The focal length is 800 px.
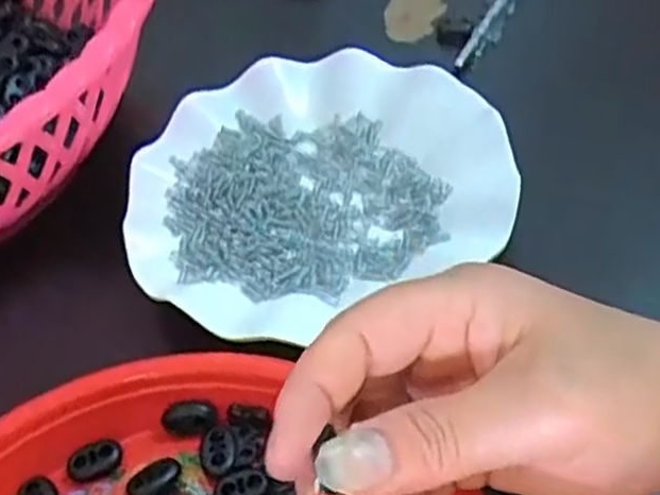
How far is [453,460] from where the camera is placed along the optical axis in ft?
0.692

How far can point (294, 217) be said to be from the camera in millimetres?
377

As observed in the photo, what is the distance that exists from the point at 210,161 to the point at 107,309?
96 millimetres

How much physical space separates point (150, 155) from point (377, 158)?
4.40 inches

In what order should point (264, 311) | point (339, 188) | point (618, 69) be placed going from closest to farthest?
1. point (264, 311)
2. point (339, 188)
3. point (618, 69)

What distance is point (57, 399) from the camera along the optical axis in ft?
1.028

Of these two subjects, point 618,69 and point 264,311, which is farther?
point 618,69

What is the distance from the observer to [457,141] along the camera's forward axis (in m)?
0.392

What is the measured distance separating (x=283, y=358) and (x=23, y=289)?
0.158m

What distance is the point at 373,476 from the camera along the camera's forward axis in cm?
21.0

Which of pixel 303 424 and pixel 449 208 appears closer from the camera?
pixel 303 424

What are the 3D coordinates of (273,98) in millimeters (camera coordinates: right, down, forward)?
(-29, -78, 419)

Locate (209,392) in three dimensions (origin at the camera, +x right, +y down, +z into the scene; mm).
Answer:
(-47, 57, 316)

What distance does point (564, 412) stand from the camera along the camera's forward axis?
0.206m

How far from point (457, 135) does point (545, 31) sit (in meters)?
0.313

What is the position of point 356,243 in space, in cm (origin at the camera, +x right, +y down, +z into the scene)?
(1.2, -0.2, 37.1)

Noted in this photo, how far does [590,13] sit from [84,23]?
15.10 inches

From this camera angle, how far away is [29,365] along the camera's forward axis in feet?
1.336

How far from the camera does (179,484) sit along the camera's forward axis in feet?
1.010

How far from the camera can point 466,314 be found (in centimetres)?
22.5

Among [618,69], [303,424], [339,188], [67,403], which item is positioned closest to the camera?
[303,424]

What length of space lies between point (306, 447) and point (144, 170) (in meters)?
0.220

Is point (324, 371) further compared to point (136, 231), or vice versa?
point (136, 231)
